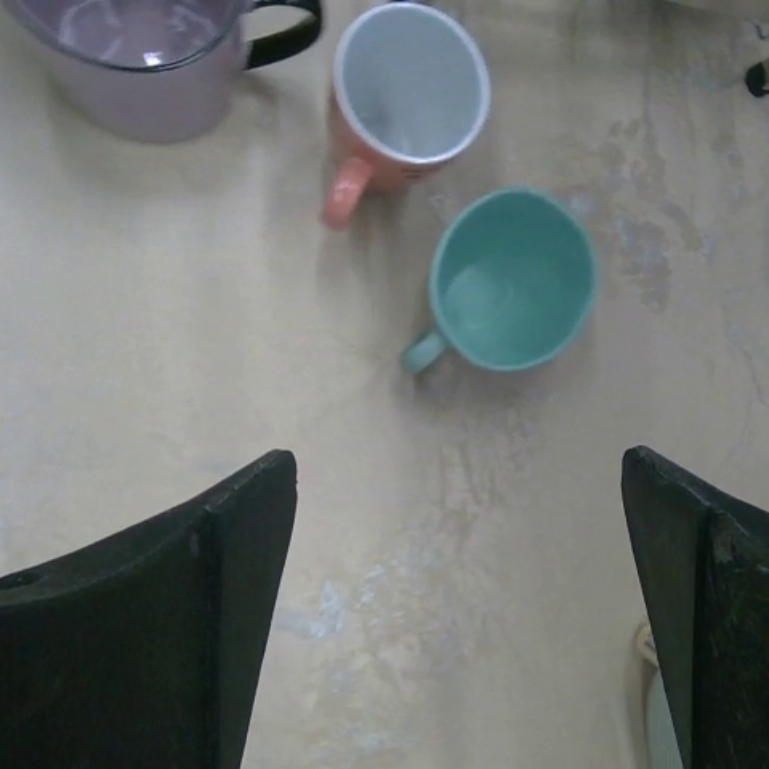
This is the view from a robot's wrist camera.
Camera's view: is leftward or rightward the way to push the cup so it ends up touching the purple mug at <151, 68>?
Leftward.
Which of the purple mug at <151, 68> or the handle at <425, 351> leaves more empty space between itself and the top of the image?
The handle.
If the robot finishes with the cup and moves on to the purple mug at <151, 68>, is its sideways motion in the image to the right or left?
Left.
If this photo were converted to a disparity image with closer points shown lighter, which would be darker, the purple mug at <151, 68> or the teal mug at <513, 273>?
The teal mug.
